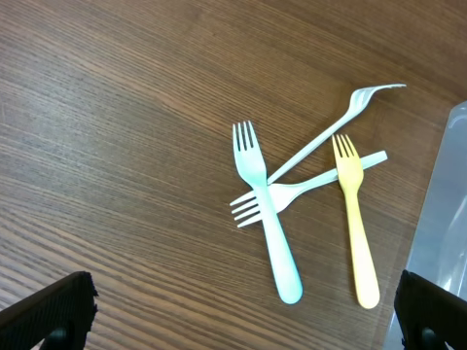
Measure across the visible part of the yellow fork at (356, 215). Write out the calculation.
True span ≈ 15.8 cm
Opposite edges: (344, 135), (371, 308)
Span in the image = sqrt((371 - 344)^2 + (308 - 135)^2) = 175 px
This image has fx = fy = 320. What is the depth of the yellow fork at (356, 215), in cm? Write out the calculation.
Distance = focal length * true span / span in the image = 320 * 15.8 / 175 = 28.9 cm
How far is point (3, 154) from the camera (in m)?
0.235
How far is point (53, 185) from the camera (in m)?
0.240
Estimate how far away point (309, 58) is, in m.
0.303
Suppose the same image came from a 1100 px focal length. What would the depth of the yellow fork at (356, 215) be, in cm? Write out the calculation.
Distance = focal length * true span / span in the image = 1100 * 15.8 / 175 = 99.3 cm
